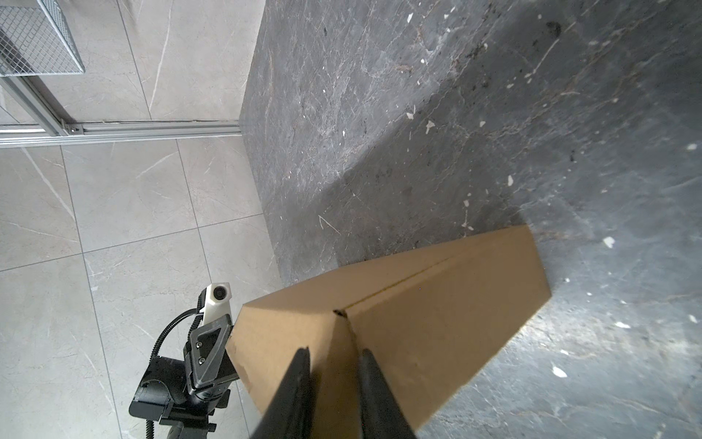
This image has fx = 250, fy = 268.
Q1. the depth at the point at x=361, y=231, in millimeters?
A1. Close to 343 mm.

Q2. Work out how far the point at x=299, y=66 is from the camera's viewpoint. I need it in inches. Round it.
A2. Maybe 15 in.

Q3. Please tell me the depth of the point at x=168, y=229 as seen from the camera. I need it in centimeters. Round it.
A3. Around 69 cm.

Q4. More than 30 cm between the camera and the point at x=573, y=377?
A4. no

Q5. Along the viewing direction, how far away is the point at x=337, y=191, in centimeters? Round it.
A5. 37 cm from the camera.

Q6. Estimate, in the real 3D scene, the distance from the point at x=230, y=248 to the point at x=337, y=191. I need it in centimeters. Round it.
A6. About 51 cm apart.

